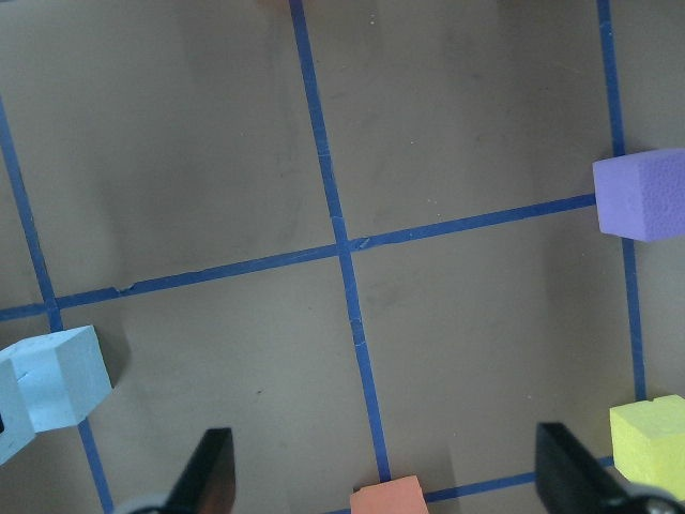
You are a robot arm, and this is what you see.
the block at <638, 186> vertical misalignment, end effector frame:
Up: 8.6 cm.
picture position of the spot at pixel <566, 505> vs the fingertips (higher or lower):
Lower.
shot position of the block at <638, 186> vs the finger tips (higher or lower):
Higher.
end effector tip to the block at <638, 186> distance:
29.5 cm.
